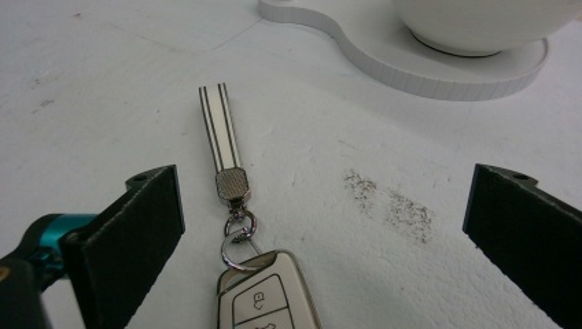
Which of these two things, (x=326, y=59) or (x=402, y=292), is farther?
(x=326, y=59)

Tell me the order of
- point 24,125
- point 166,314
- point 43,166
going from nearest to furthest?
point 166,314, point 43,166, point 24,125

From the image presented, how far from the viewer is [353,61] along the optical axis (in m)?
0.236

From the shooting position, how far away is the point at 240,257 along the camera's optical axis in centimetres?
13.7

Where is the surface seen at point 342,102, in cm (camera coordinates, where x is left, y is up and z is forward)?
(-3.6, 4.3, 20.8)

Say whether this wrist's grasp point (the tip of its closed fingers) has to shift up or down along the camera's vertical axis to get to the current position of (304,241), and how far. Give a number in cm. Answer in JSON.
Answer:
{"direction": "down", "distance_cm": 3.0}

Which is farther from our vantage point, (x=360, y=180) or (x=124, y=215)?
(x=360, y=180)

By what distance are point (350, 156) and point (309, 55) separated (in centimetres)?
11.4

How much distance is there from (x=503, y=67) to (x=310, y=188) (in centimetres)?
17.3

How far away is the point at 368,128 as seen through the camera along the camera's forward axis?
0.626 ft

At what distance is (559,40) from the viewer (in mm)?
259

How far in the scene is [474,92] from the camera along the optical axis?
20.4 cm

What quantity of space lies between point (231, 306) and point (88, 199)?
0.104 m

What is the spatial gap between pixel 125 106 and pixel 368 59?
0.179 metres

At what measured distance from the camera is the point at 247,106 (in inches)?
8.11

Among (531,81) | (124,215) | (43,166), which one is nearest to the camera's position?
(124,215)

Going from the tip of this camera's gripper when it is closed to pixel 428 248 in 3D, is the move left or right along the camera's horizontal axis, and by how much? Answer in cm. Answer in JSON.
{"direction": "right", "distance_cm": 5.6}

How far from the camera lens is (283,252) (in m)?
0.122

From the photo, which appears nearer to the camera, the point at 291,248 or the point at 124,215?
the point at 124,215

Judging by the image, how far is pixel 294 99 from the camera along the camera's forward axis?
0.210 meters

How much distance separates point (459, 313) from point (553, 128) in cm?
14.7

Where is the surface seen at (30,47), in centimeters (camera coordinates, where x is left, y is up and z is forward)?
(22.8, 10.3, 26.0)

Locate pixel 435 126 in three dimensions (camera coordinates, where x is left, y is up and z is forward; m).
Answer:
(-0.093, 0.024, 0.191)

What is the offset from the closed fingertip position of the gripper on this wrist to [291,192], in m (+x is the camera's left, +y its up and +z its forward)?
(0.008, -0.009, 0.047)

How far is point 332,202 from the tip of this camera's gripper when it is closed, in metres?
0.047

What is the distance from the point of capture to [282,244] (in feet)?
0.462

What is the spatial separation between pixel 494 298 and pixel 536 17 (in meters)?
0.159
